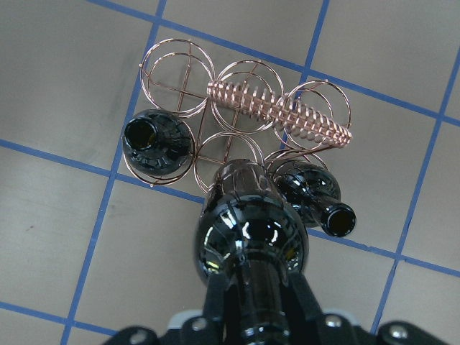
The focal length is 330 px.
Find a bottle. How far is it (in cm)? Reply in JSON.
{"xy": [157, 139], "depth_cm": 25.1}
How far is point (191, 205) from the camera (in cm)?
51.2
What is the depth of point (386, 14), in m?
0.517
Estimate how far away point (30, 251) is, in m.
0.497
